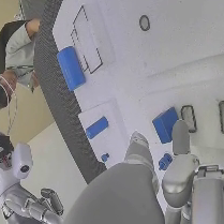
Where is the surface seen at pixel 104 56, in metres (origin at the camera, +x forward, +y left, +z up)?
(0.178, 0.010, 0.053)

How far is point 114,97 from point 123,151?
73 mm

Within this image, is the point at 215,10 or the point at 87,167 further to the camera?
the point at 87,167

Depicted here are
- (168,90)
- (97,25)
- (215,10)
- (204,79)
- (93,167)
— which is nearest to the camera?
(215,10)

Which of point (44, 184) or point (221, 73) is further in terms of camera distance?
point (44, 184)

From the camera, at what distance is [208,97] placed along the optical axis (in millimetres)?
100

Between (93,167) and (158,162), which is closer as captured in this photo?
(158,162)

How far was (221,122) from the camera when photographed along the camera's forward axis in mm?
95

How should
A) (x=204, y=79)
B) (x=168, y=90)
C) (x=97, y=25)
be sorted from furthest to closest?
1. (x=97, y=25)
2. (x=168, y=90)
3. (x=204, y=79)

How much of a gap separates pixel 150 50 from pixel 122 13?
4.7 centimetres

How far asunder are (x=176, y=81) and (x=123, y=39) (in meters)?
0.07

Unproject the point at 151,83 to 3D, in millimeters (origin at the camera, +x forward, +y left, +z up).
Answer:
(149, -39, 25)

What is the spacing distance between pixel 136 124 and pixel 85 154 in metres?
0.30

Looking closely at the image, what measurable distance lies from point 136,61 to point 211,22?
8.2 centimetres

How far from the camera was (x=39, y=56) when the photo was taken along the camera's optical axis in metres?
0.48

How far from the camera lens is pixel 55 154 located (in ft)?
4.54

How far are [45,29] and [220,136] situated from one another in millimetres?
415

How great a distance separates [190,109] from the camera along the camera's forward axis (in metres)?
0.12

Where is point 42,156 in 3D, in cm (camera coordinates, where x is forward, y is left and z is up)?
(130.9, 66.6, -28.6)

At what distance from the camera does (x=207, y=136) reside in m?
0.11

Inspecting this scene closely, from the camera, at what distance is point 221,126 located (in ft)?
0.31

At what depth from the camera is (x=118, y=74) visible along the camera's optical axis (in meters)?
0.19

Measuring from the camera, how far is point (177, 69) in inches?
4.73
